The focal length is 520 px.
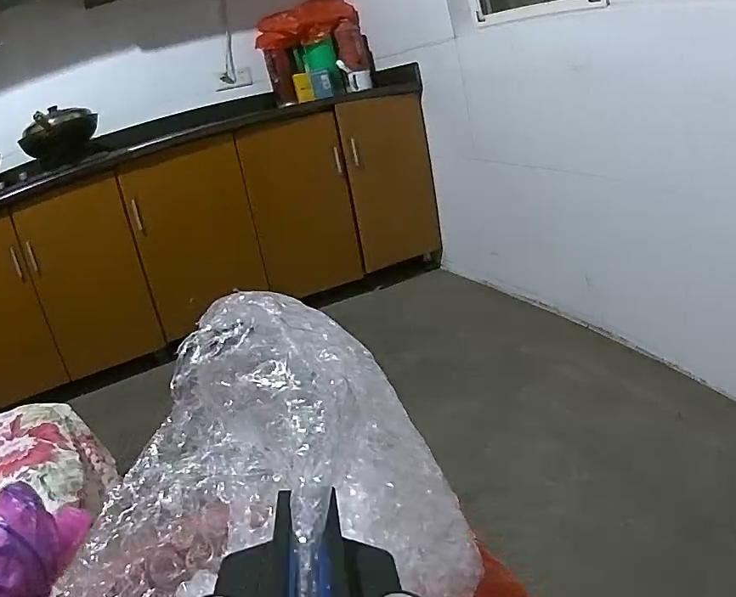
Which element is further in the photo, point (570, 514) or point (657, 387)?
point (657, 387)

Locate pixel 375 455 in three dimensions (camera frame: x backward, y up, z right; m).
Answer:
(-0.126, -0.039, 0.002)

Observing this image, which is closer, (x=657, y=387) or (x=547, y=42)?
(x=657, y=387)

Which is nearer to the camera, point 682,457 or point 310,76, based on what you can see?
point 682,457

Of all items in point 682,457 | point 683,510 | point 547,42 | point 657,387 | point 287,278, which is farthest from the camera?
point 287,278

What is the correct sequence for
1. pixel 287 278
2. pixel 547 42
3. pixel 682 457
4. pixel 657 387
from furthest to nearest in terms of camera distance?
pixel 287 278, pixel 547 42, pixel 657 387, pixel 682 457

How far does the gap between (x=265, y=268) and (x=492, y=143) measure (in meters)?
0.917

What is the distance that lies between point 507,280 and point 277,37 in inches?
54.53

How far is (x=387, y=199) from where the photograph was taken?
2024mm

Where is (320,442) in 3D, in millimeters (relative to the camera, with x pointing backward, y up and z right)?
(-123, -35, -11)

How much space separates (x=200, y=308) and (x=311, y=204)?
1.794 ft

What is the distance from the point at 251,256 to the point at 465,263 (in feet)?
2.754

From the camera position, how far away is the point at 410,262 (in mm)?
2250

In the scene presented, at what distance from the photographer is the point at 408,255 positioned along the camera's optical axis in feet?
7.016

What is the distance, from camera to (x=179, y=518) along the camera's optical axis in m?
0.116

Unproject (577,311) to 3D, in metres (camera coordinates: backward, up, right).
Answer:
(-1.597, -0.024, 0.675)

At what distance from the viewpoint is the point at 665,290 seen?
49.53 inches

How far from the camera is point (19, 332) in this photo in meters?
1.479

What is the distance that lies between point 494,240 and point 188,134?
1.129 meters

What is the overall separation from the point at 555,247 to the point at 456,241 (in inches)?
21.24

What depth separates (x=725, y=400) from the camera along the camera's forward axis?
1.099m

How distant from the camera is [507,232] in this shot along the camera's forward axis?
1.798 metres

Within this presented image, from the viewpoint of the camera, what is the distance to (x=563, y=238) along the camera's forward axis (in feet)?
5.143
